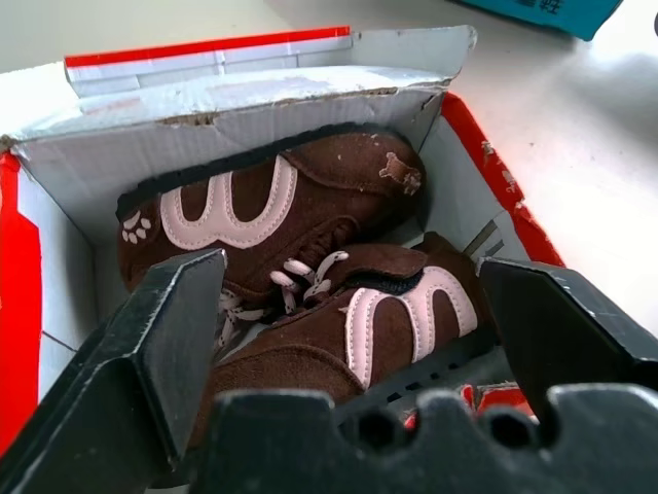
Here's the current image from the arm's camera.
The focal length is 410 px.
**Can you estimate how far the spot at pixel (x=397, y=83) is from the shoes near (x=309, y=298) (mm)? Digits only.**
109

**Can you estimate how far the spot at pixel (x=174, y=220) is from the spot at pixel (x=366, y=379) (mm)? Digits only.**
103

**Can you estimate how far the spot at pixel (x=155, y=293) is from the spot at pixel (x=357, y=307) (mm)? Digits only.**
104

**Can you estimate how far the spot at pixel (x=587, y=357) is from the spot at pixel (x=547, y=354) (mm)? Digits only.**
9

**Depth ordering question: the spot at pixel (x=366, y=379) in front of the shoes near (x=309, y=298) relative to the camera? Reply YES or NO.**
YES.

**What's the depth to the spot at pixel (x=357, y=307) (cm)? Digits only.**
16

